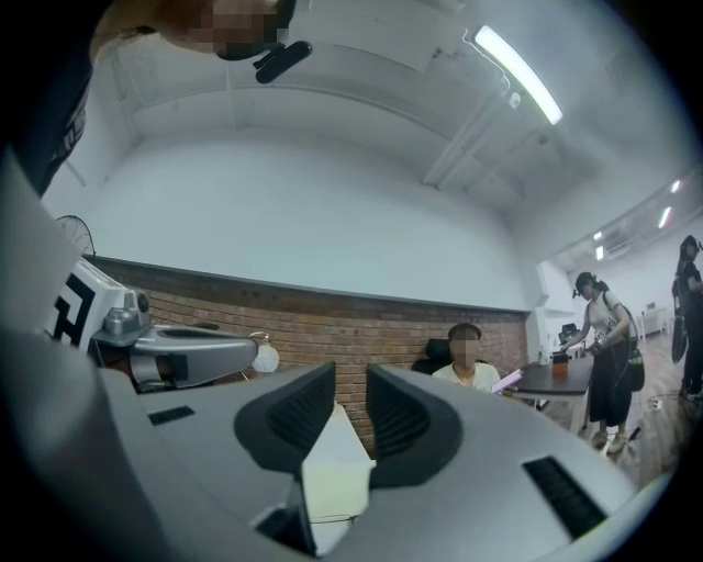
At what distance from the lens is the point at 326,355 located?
0.956 meters

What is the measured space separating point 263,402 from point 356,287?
0.946 m

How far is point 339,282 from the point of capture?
3.203 feet

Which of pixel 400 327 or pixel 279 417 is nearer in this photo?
pixel 279 417

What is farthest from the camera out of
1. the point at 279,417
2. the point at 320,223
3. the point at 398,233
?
the point at 398,233

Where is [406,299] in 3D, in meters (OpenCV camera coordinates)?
(0.371, 0.114, 1.100)

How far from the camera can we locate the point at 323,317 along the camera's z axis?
1022 mm

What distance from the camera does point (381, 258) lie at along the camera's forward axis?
1.117 m

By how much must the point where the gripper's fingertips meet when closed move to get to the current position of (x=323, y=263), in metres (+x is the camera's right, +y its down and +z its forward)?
(-0.169, -0.165, 0.877)

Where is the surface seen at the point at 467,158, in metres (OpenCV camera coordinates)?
(1.170, -1.268, 1.256)

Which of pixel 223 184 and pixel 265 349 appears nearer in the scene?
pixel 265 349

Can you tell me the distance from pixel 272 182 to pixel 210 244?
2.085ft

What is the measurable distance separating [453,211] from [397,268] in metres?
1.180

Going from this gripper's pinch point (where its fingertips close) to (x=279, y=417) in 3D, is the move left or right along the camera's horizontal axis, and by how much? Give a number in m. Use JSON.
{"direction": "left", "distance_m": 0.024}

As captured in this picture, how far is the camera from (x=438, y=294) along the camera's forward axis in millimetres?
1167

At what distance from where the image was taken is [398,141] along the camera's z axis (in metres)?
1.483

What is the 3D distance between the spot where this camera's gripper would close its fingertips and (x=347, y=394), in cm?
102.3

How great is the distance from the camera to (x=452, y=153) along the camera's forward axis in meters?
1.232

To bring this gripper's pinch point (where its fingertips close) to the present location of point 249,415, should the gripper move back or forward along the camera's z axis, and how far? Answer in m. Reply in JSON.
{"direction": "back", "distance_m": 0.062}

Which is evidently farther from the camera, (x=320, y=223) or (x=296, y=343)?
(x=320, y=223)

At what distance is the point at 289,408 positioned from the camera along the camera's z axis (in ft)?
0.202

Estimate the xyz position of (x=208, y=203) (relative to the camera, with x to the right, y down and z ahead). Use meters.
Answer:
(-1.015, -0.555, 0.880)

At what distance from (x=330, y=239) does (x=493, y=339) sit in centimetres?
190.2

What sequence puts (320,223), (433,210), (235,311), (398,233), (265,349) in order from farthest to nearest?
(433,210)
(398,233)
(320,223)
(235,311)
(265,349)

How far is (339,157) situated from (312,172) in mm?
393

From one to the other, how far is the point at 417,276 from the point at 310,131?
73.26 inches

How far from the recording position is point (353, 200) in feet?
4.001
